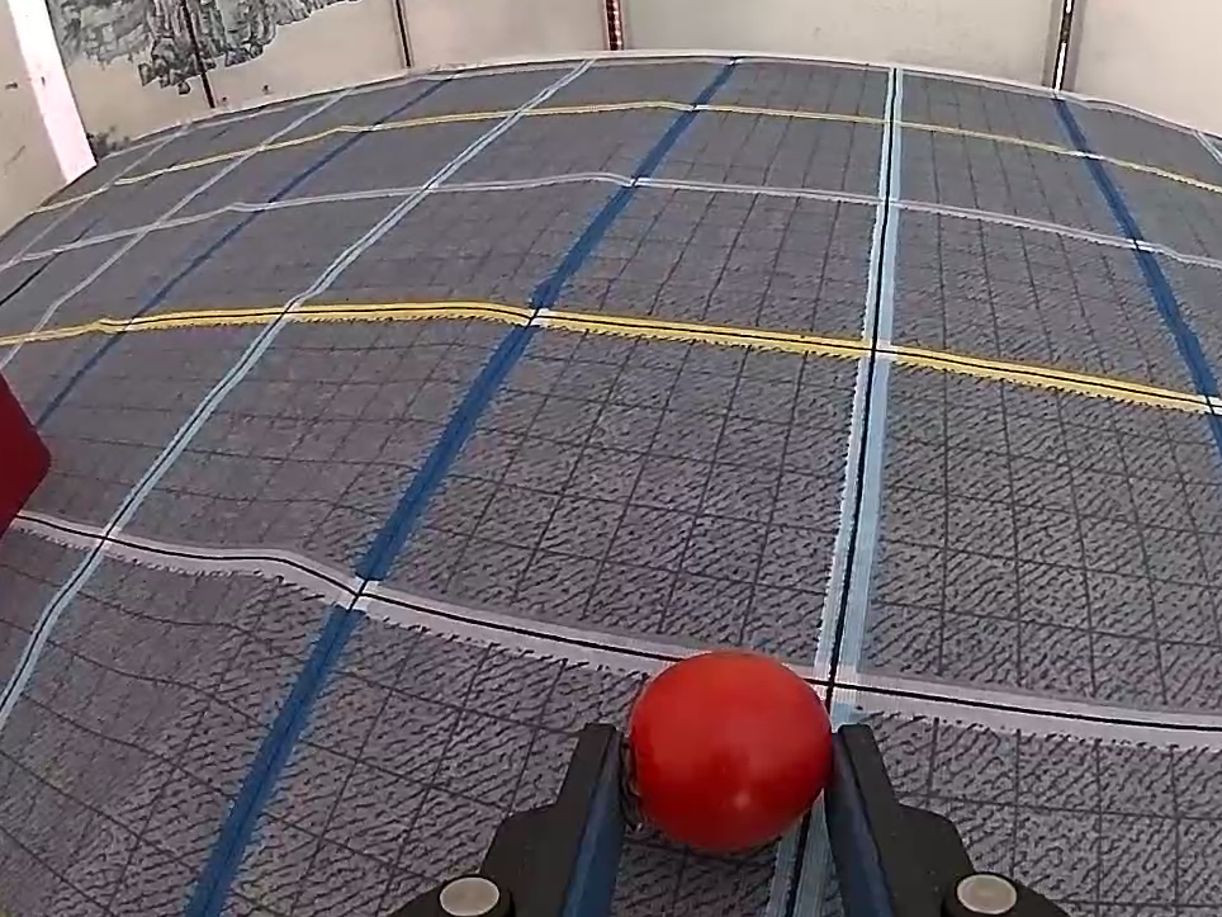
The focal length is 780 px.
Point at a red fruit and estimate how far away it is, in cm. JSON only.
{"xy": [730, 766], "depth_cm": 10.3}
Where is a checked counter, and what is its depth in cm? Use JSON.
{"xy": [984, 447], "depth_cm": 18.5}
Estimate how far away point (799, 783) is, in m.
0.106
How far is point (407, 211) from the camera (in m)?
0.295
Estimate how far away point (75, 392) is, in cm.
22.8
